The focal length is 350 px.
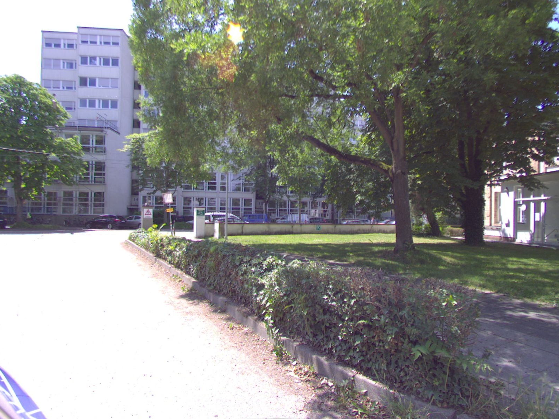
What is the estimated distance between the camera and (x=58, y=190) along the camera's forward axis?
140ft

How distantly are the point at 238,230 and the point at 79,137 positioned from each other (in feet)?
105

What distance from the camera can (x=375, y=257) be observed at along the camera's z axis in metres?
10.1

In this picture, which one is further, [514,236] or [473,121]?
[514,236]

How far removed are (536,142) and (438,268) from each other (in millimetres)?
8430

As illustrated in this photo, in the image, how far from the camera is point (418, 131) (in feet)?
51.1

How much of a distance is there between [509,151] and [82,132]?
44.9 meters

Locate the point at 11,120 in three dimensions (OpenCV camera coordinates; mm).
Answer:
(-23577, -7558, 30733)

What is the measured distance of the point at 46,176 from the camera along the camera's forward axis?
38.4 metres

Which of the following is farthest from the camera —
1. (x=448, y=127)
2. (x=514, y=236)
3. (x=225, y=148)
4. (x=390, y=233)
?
(x=390, y=233)

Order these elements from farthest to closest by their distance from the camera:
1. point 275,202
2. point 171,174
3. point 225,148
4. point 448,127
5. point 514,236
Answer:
point 275,202 → point 171,174 → point 514,236 → point 225,148 → point 448,127

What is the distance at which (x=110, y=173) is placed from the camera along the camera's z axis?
43925 mm

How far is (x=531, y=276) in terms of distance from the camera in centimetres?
721

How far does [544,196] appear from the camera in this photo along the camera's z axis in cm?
2104

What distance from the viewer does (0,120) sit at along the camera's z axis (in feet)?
97.2

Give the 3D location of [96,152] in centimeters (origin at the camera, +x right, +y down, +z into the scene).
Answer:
(-2299, -702, 4385)

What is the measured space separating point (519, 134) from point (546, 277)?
8.17 meters

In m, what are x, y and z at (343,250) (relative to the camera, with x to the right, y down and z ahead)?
(2.29, 1.44, 12.45)

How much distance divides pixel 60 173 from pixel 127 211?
16.7m

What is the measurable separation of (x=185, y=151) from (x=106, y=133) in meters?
40.6

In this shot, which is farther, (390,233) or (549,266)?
(390,233)

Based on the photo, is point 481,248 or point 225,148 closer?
point 481,248

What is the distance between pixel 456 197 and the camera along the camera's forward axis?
1495 centimetres
